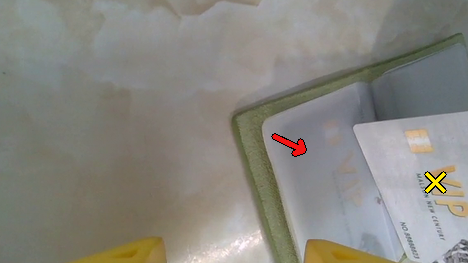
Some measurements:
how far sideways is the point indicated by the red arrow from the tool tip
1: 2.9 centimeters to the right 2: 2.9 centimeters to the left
1: 2.9 centimeters to the right
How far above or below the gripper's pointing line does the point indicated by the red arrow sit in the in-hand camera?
0.6 centimeters up.
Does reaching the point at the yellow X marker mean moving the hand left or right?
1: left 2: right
2: right
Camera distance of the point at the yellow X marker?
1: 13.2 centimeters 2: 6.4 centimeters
1: 13.2 centimeters
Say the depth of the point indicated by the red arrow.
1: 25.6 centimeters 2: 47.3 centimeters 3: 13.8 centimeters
3: 13.8 centimeters
